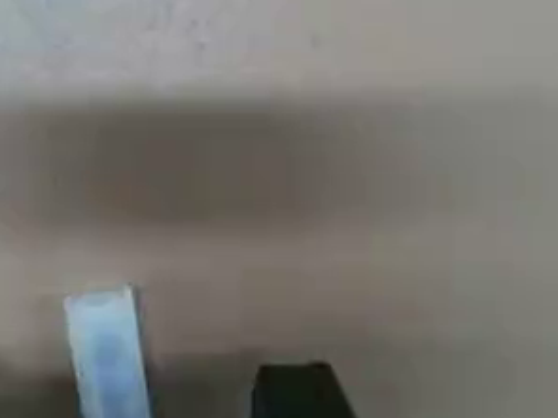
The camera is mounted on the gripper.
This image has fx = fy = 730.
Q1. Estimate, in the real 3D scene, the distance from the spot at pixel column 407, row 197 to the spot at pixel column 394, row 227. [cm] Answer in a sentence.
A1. My estimate is 0.7 cm.

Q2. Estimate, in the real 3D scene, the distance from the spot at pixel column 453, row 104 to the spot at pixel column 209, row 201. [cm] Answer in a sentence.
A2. My estimate is 5.8 cm.

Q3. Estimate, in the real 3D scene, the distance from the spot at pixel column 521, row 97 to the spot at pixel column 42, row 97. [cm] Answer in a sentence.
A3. My estimate is 10.6 cm.

